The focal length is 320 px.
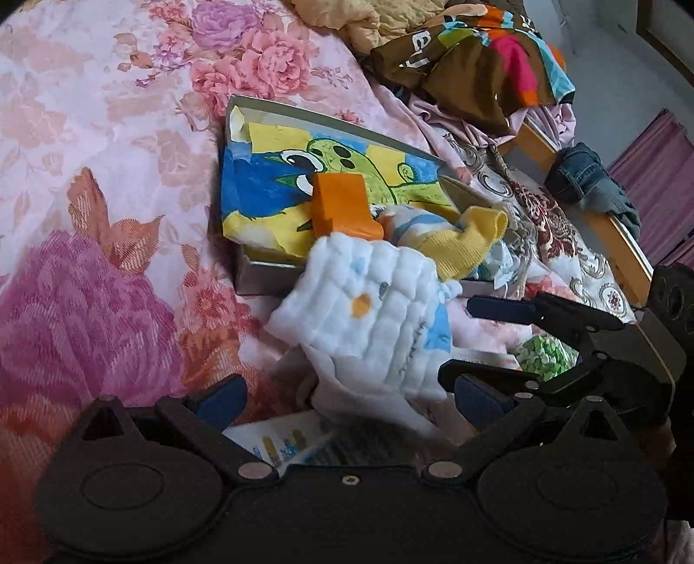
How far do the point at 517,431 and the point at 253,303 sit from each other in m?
0.176

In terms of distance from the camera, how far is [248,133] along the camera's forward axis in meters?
0.310

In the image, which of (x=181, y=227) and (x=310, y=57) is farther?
(x=310, y=57)

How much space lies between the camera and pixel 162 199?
6.86 inches

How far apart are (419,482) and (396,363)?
128 mm

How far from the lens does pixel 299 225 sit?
270 mm

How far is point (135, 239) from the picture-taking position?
0.150m

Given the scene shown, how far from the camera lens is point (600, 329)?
0.594 feet

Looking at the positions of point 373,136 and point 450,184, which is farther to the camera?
point 373,136

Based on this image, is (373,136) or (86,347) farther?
(373,136)

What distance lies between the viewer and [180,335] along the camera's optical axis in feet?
0.497

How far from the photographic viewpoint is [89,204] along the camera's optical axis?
0.119 metres

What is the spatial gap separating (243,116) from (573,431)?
0.395 metres

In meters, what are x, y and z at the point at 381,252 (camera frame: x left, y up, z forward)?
(-0.020, 0.029, 0.205)

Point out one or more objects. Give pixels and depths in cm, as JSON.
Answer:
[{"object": "frog-print towel", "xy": [372, 312], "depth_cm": 19.3}, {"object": "floral bed", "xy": [109, 174], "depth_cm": 14.4}, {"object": "shallow grey box", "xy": [260, 278], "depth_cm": 19.9}]

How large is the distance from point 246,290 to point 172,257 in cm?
5.5

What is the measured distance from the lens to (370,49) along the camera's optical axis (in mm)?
503

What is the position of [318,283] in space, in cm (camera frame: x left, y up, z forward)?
(1.9, 0.9, 18.8)
